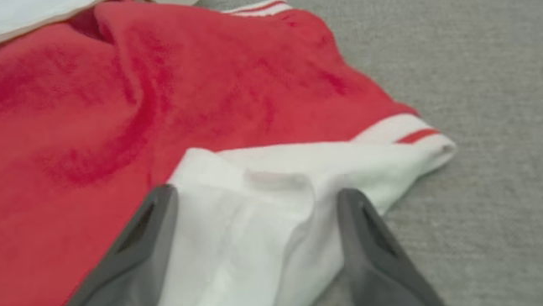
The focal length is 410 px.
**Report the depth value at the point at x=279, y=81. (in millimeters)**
136 millimeters

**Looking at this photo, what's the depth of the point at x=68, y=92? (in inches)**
5.7 inches

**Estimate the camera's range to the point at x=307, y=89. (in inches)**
5.3 inches

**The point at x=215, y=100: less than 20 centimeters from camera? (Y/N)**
Y

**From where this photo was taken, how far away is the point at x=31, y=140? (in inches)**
5.4 inches

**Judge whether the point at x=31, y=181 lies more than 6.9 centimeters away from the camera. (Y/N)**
Y

